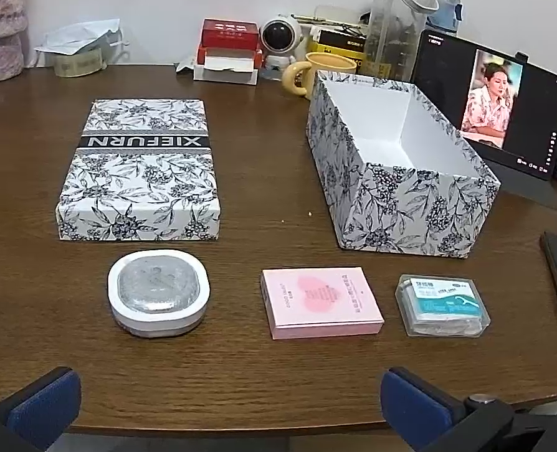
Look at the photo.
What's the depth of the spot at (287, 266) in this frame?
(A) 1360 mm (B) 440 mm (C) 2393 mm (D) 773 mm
B
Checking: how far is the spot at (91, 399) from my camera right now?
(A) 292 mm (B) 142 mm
A
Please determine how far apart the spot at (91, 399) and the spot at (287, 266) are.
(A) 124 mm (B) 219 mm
B
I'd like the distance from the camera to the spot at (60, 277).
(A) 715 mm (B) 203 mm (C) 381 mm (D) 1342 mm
C
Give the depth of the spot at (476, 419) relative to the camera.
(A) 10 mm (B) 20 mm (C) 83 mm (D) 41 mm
C
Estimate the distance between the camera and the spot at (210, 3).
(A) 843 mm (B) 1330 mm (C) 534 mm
A
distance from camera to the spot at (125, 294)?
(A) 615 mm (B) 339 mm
B
